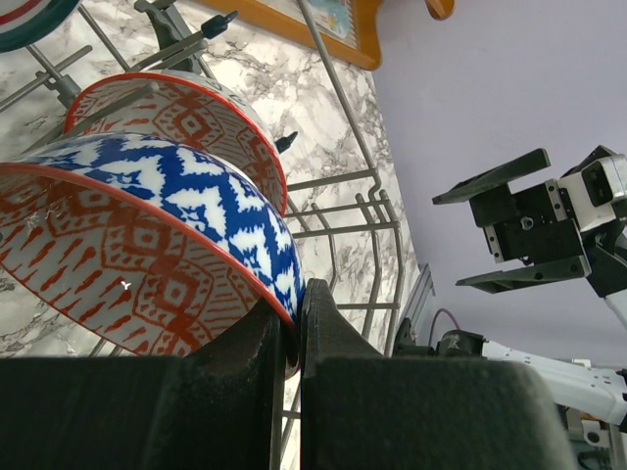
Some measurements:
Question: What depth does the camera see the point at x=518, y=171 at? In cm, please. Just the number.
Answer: 40.9

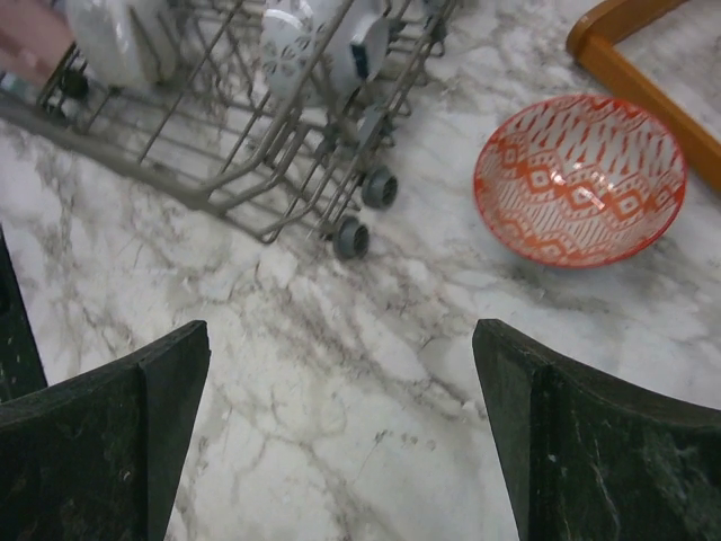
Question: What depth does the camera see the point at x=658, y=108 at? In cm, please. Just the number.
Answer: 29.4

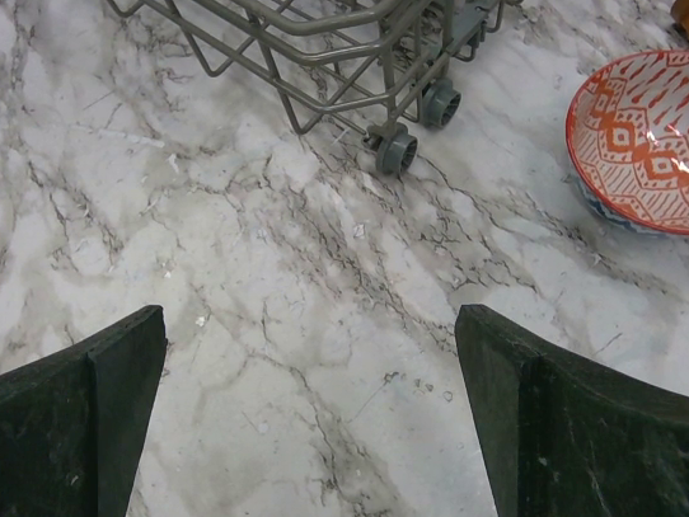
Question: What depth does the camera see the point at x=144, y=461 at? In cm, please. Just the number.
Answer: 31.0

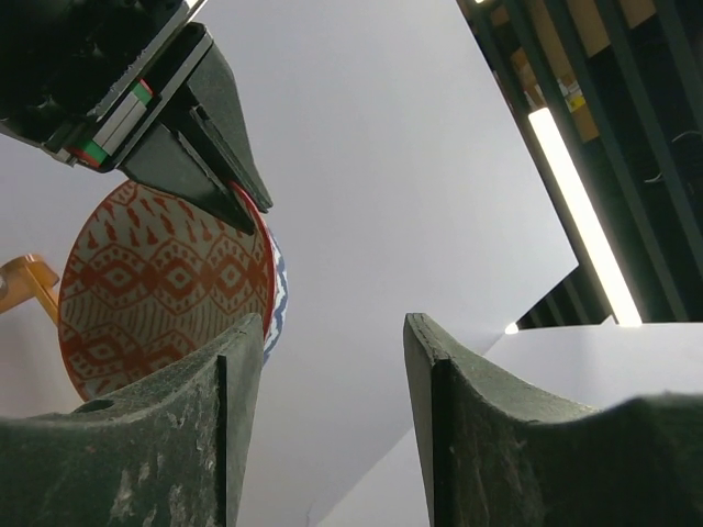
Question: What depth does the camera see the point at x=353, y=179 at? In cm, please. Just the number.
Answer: 80.0

